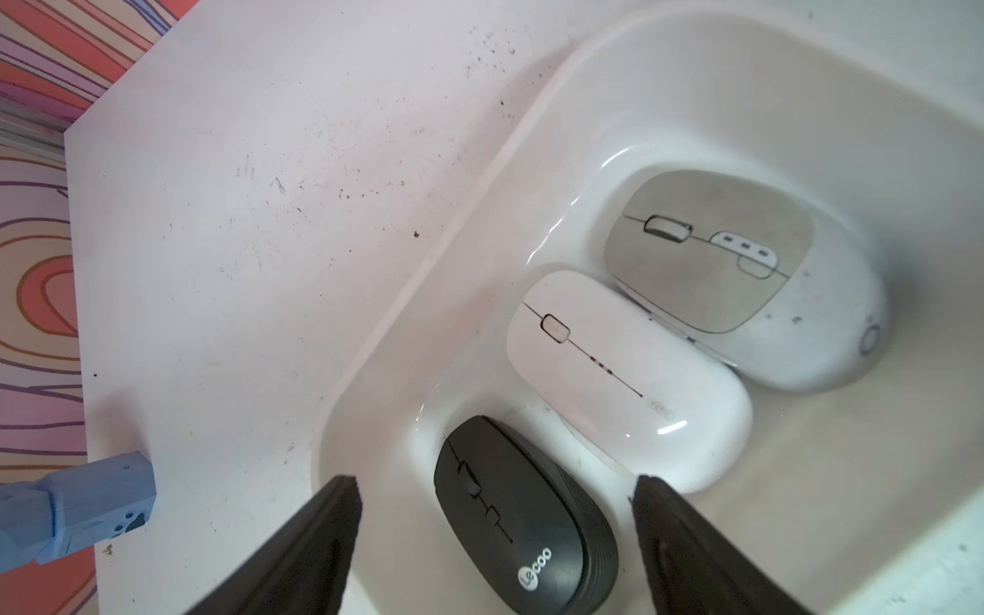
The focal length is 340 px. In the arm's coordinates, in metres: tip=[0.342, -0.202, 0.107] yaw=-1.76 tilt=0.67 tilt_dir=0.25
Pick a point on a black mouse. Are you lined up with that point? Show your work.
Black mouse: pixel (531, 528)
Going straight down, the gripper lands at: (550, 427)
Gap right in the image ≈ -0.004 m
Gap up in the image ≈ -0.036 m
Image right, in the arm's axes = (cos(yaw), sin(yaw)) = (cos(-1.76), sin(-1.76)) = (-0.188, -0.982)
Image up, in the arm's axes = (-sin(yaw), cos(yaw)) = (0.982, -0.188)
Move = gap right × image right + gap up × image up = -0.004 × (-0.188, -0.982) + (-0.036) × (0.982, -0.188) = (-0.035, 0.011) m
Goal = tip + move = (0.342, -0.202) + (-0.035, 0.011) = (0.307, -0.191) m
Distance to move = √((-0.035)² + 0.011²) = 0.037 m
Lined up (within 0.02 m)? 0.037 ≥ 0.02, so no
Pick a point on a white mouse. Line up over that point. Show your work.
White mouse: pixel (654, 402)
Going straight down, the gripper lands at: (550, 427)
Gap right in the image ≈ 0.047 m
Gap up in the image ≈ 0.018 m
Image right, in the arm's axes = (cos(yaw), sin(yaw)) = (cos(-1.76), sin(-1.76)) = (-0.188, -0.982)
Image up, in the arm's axes = (-sin(yaw), cos(yaw)) = (0.982, -0.188)
Move = gap right × image right + gap up × image up = 0.047 × (-0.188, -0.982) + 0.018 × (0.982, -0.188) = (0.009, -0.050) m
Goal = tip + move = (0.342, -0.202) + (0.009, -0.050) = (0.351, -0.252) m
Distance to move = √(0.009² + (-0.050)²) = 0.051 m
Lined up before moving (within 0.02 m)? 0.051 ≥ 0.02, so no
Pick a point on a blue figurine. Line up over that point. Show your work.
Blue figurine: pixel (87, 503)
Going straight down, the gripper lands at: (550, 427)
Gap right in the image ≈ -0.348 m
Gap up in the image ≈ -0.069 m
Image right, in the arm's axes = (cos(yaw), sin(yaw)) = (cos(-1.76), sin(-1.76)) = (-0.188, -0.982)
Image up, in the arm's axes = (-sin(yaw), cos(yaw)) = (0.982, -0.188)
Move = gap right × image right + gap up × image up = -0.348 × (-0.188, -0.982) + (-0.069) × (0.982, -0.188) = (-0.002, 0.355) m
Goal = tip + move = (0.342, -0.202) + (-0.002, 0.355) = (0.340, 0.153) m
Distance to move = √((-0.002)² + 0.355²) = 0.355 m
Lined up before moving (within 0.02 m)? 0.355 ≥ 0.02, so no
